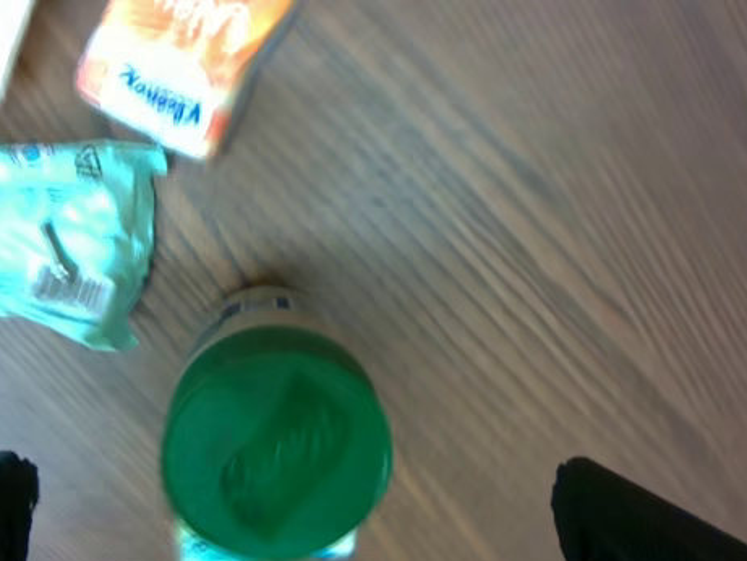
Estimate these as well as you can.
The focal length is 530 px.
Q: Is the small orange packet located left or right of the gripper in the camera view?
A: Left.
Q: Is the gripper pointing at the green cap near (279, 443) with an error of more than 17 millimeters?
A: Yes.
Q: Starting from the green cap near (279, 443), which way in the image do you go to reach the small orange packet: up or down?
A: Up.
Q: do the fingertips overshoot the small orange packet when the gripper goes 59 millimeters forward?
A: No.
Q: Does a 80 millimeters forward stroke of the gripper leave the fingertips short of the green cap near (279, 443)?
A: No.
